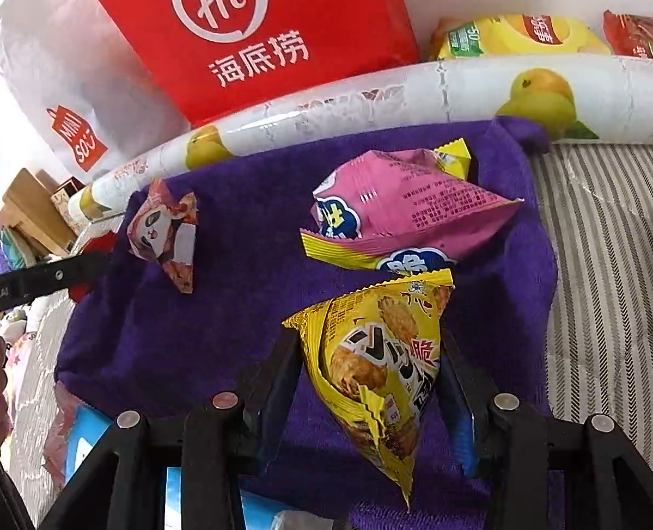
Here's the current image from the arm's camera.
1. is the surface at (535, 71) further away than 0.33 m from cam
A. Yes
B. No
B.
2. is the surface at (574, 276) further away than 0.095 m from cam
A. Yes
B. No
A.
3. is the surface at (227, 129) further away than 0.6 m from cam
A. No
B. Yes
A.
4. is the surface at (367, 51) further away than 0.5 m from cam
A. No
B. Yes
A.
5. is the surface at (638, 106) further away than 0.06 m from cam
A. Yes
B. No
A.
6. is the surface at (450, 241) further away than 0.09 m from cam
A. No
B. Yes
B.
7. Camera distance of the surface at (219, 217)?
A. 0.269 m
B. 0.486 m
A.
